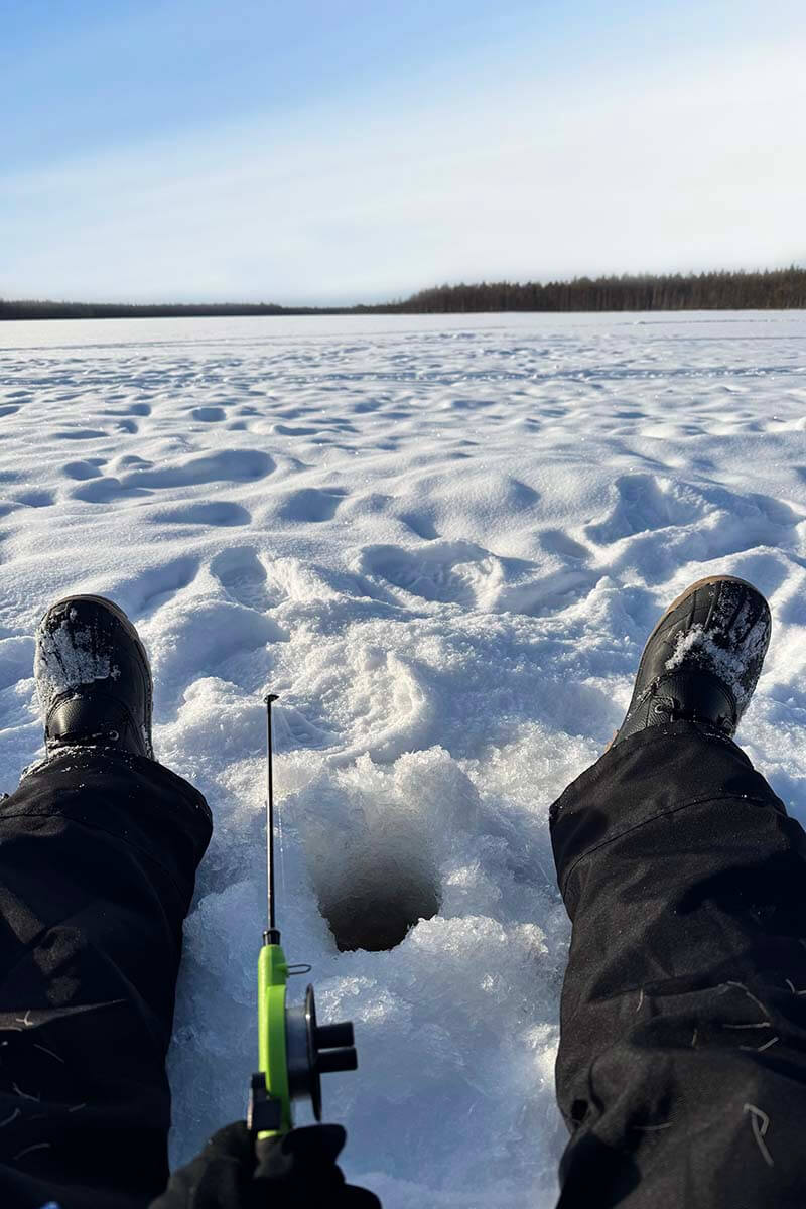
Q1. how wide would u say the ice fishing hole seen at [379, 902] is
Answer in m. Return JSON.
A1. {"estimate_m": 0.132}

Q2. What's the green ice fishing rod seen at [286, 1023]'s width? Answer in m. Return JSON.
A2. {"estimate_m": 0.061}

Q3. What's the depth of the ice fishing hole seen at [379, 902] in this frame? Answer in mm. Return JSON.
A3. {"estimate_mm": 1093}

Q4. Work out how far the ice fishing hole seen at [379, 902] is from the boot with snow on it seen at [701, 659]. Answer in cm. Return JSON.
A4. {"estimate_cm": 47.9}

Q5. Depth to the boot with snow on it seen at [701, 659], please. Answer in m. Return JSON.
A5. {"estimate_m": 1.183}

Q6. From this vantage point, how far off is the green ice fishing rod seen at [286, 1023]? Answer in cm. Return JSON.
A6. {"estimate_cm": 66.0}

